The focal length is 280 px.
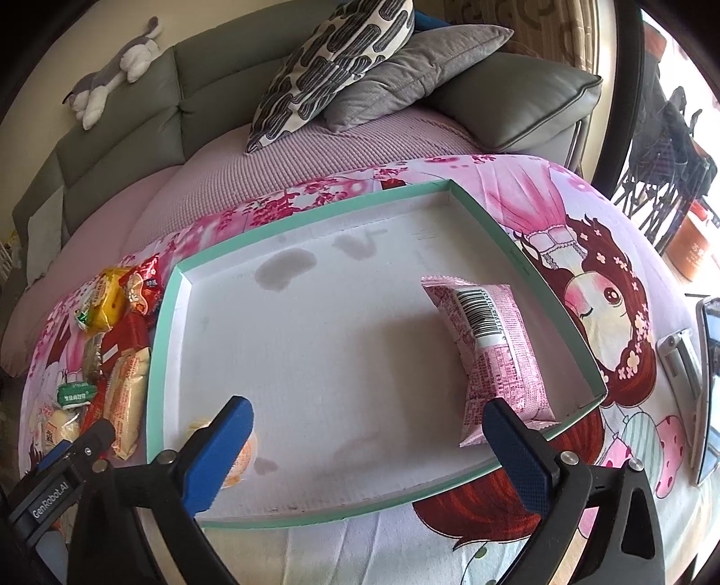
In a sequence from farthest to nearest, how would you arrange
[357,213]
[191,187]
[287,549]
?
[191,187] → [357,213] → [287,549]

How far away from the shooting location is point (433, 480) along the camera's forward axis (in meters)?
0.133

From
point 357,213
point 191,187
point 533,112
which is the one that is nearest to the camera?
point 357,213

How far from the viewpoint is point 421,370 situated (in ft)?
0.560

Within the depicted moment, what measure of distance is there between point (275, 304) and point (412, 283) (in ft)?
0.365

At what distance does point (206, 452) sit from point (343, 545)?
107mm

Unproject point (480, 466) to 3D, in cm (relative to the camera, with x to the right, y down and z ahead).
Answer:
(6.5, 8.3, 12.9)

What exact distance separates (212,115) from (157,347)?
871 millimetres

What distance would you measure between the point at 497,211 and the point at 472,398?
209 millimetres

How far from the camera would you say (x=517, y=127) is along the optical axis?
31.3 cm

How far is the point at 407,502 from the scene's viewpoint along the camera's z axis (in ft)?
0.355

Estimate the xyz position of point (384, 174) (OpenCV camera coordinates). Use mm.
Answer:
(25, -176, 308)

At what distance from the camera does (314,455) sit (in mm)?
150

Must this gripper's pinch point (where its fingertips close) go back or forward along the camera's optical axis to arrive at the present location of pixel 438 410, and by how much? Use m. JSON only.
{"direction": "forward", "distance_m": 0.026}

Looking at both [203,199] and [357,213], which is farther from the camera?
[203,199]

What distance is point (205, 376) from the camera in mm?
189

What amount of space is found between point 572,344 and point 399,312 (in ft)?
0.408

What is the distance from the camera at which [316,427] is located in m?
0.160

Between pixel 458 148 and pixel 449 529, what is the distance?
479mm

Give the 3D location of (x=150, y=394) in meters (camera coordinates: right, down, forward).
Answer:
(-0.159, 0.057, 0.154)

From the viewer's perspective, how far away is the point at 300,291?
22.1 cm

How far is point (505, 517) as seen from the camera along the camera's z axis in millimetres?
111

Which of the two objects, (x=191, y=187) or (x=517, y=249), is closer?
(x=517, y=249)

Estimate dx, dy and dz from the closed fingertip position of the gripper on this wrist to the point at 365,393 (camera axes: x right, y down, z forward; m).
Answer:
(-0.001, 0.011, 0.039)

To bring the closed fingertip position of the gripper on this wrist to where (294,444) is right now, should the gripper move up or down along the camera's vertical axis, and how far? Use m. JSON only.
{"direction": "down", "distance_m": 0.042}

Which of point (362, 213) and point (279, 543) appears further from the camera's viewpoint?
point (362, 213)

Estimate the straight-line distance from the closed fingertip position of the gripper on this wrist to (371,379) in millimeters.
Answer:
44
